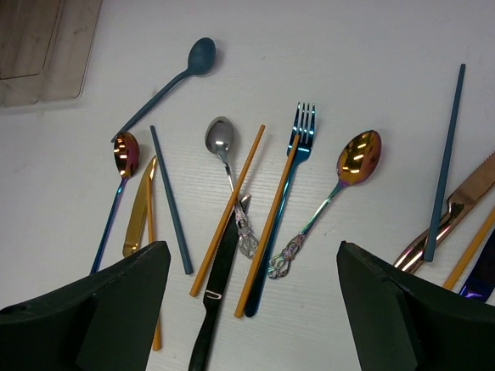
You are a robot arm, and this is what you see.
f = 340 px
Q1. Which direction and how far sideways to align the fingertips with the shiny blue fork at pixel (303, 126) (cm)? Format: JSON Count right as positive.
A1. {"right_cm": 5.1}

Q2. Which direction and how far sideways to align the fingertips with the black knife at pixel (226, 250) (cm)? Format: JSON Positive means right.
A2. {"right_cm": -2.5}

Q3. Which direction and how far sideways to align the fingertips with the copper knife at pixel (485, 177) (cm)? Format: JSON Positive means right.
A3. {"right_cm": 19.5}

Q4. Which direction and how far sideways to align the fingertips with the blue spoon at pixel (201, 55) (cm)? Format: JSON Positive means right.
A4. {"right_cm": -5.9}

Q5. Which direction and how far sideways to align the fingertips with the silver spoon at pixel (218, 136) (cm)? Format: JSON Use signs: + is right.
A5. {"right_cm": -3.6}

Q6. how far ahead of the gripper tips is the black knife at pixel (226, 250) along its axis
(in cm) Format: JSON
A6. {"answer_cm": 10.1}

